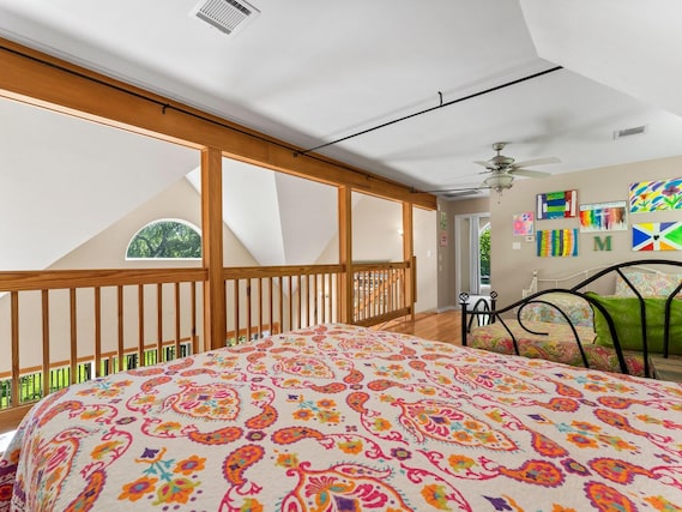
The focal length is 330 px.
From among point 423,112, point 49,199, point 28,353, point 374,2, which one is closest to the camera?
point 374,2

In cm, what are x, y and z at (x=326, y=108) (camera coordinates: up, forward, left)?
(129, 285, 13)

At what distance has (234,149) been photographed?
308 cm

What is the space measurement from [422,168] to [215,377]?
13.9ft

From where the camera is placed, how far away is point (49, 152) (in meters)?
3.10

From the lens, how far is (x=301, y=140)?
140 inches

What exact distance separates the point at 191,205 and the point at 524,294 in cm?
580

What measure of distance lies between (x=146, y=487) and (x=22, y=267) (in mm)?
4743

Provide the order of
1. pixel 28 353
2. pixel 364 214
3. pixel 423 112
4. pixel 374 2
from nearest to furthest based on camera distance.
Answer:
pixel 374 2, pixel 423 112, pixel 28 353, pixel 364 214

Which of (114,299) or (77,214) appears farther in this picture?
(114,299)

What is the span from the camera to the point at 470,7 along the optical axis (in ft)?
5.61

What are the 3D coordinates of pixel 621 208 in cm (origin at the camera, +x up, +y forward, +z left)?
(64, 442, -378)

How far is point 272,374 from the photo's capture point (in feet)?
4.05

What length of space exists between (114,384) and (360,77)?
2.33 metres

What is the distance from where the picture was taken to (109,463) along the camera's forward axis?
2.28 ft

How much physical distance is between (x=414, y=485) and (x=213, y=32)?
2.35 metres

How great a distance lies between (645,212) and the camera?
14.0 feet

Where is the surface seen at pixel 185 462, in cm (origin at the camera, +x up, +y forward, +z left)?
(-44, 70, 33)

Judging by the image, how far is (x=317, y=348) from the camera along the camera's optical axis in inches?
61.9

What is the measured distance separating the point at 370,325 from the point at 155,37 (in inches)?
163

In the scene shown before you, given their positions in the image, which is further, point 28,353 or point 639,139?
point 28,353

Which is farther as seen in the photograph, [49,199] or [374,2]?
[49,199]

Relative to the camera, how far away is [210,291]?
2892mm
